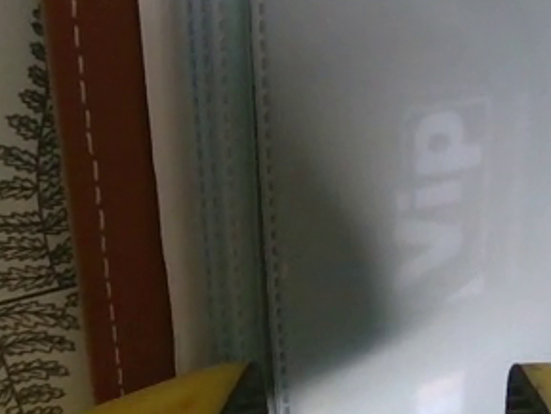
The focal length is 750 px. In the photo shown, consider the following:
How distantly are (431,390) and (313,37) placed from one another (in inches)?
2.26

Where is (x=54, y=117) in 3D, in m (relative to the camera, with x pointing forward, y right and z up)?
(0.088, -0.025, 0.010)

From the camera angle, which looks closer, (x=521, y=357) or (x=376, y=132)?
(x=376, y=132)

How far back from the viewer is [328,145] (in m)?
0.09

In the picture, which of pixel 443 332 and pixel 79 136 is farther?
pixel 443 332

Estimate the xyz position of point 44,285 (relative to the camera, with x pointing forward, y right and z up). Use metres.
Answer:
(0.094, -0.027, -0.009)

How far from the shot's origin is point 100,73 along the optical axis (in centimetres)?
8.5

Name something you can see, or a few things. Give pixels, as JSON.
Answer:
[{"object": "clear plastic sleeve", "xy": [422, 107]}]

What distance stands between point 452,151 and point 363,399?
3.7 centimetres

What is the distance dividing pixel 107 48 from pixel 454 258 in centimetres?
5.6

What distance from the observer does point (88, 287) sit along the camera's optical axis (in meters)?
0.09

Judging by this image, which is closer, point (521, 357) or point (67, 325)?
point (67, 325)

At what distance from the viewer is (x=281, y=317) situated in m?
0.10

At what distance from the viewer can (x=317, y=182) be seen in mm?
93

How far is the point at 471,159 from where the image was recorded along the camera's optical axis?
10.3 centimetres

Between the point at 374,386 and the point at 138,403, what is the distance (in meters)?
0.04

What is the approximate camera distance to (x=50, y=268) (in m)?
0.09

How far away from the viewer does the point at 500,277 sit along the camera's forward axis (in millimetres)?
112
